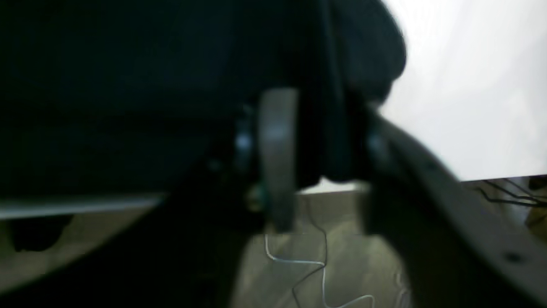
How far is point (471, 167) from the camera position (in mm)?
191

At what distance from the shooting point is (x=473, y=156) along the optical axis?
189mm

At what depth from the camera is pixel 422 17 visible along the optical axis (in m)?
0.151

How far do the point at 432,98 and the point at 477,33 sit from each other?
0.040 metres

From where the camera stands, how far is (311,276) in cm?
104.7

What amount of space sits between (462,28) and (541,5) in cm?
5.3

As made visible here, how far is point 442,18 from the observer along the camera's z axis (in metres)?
0.153

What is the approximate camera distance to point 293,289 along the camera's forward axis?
1.049 meters

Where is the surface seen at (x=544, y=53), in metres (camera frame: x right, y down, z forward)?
(0.157, -0.058, 0.173)

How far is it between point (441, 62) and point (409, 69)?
19mm

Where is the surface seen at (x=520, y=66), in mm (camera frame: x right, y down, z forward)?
(141, -50, 173)

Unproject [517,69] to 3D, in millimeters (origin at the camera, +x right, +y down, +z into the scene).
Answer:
(139, -48, 173)

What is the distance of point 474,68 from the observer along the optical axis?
0.548ft

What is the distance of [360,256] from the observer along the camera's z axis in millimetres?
1072

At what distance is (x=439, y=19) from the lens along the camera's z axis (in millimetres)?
153
